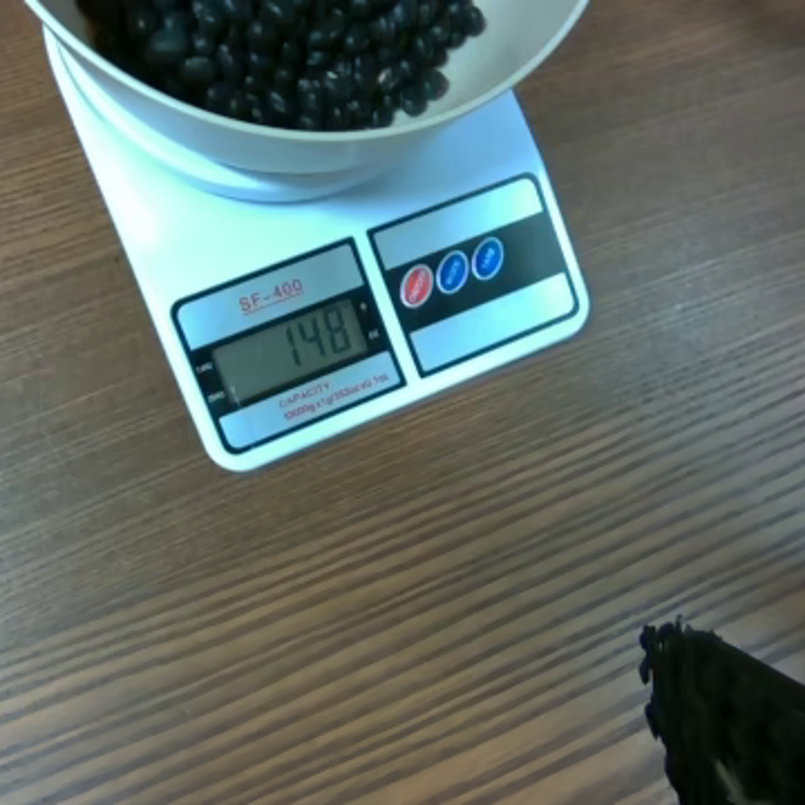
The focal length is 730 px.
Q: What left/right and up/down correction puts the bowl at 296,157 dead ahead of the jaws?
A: Left by 0.8 cm / up by 4.7 cm
